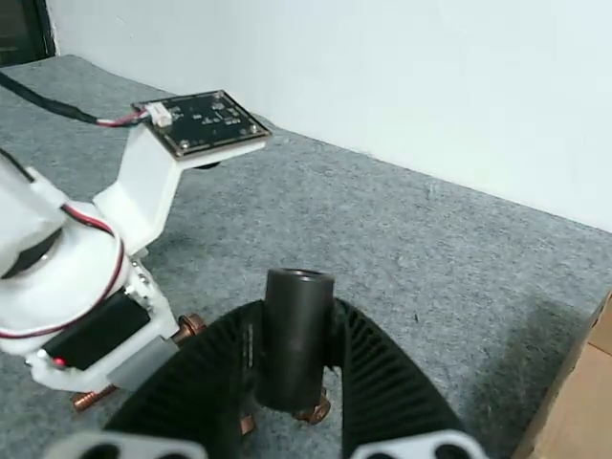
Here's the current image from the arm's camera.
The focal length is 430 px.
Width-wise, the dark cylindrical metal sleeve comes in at 0.017 m.
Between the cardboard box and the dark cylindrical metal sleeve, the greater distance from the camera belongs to the cardboard box.
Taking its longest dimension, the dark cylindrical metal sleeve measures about 0.037 m.
